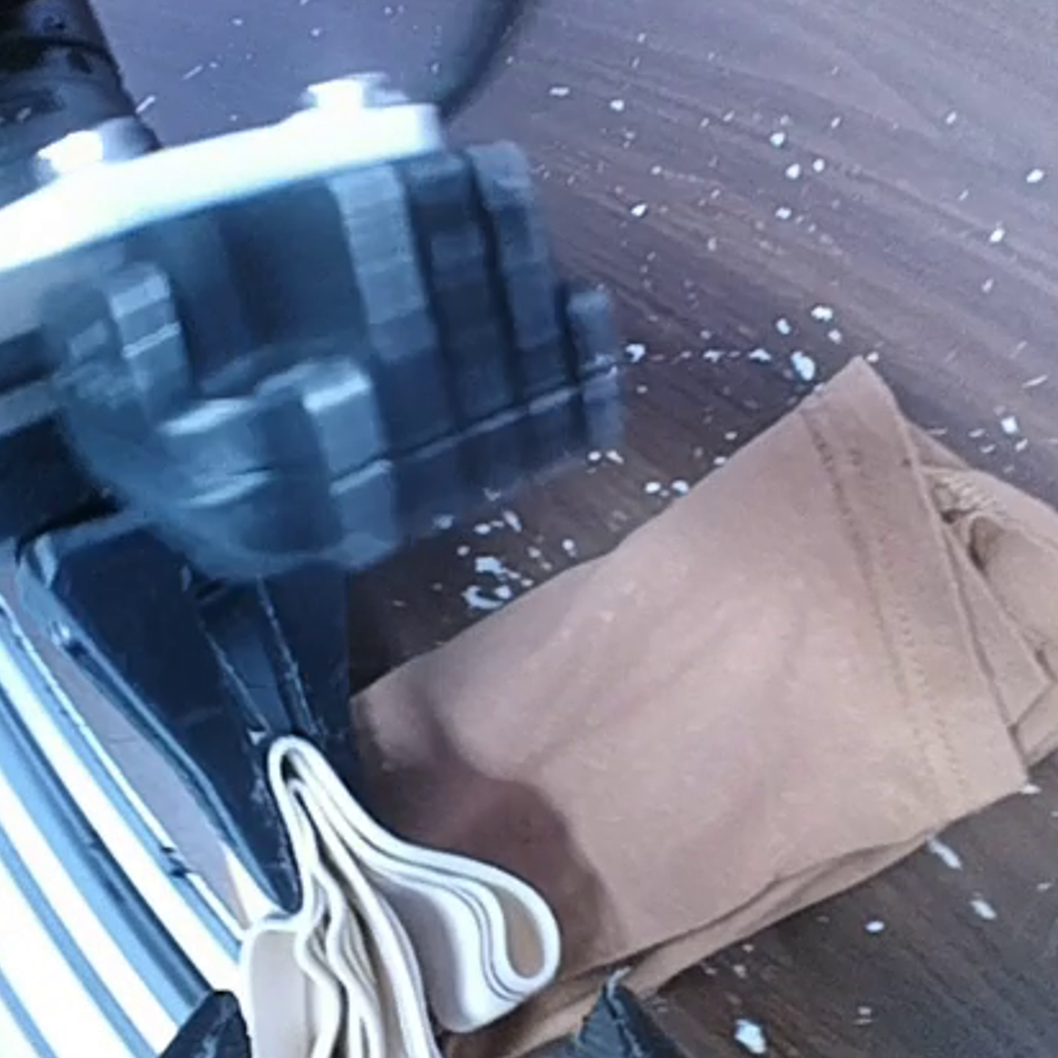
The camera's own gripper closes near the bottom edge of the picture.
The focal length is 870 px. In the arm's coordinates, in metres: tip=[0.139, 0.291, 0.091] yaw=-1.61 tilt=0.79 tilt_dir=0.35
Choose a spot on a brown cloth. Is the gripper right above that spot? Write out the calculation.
Brown cloth: at (833, 653)
Going straight down, the gripper lands at: (516, 973)
Offset right in the picture ≈ 0.059 m
Offset up in the picture ≈ 0.053 m
Picture right, in the arm's axes = (cos(yaw), sin(yaw)) = (cos(-1.61), sin(-1.61)) = (-0.039, -0.999)
Picture up, in the arm's axes = (-sin(yaw), cos(yaw)) = (0.999, -0.039)
Move = offset right · picture right + offset up · picture up = 0.059 · (-0.039, -0.999) + 0.053 · (0.999, -0.039) = (0.051, -0.061) m
Goal = tip + move = (0.139, 0.291) + (0.051, -0.061) = (0.190, 0.230) m
Distance to move = √(0.051² + (-0.061)²) = 0.080 m
Lined up (within 0.02 m)? 0.080 ≥ 0.02, so no
